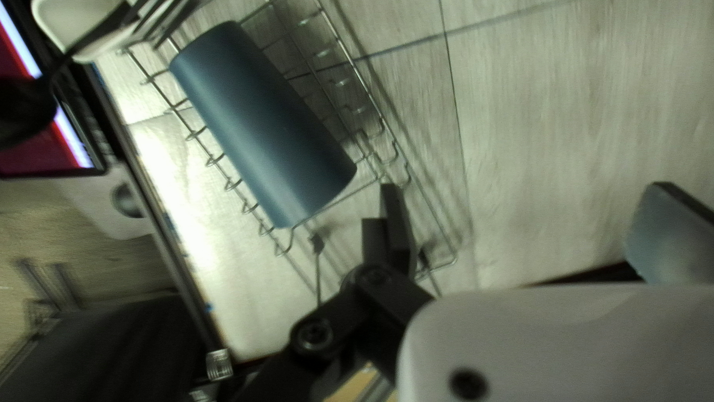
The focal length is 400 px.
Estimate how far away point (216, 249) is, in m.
0.435
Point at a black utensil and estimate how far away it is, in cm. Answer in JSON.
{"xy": [25, 112], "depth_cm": 22.4}
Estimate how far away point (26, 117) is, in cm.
22.3
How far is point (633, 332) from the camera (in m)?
0.075
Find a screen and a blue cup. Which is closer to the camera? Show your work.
Screen: pixel (30, 152), depth: about 40.9 cm
Blue cup: pixel (260, 127), depth: about 29.6 cm
Comparison: 29.6 < 40.9
Closer: blue cup
